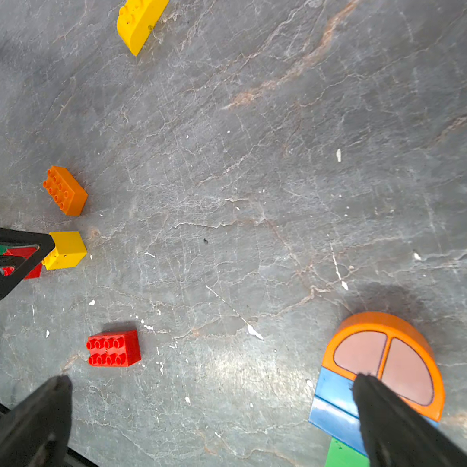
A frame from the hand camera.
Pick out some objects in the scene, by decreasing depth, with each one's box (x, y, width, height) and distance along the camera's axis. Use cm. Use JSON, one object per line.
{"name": "orange toy brick", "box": [43, 165, 45, 51], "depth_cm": 35.9}
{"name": "red toy brick", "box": [86, 330, 55, 37], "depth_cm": 31.6}
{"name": "blue toy block", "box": [315, 367, 44, 50], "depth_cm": 18.7}
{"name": "blue toy block", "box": [309, 396, 59, 60], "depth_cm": 18.3}
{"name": "orange arched window block", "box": [322, 312, 123, 109], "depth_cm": 17.2}

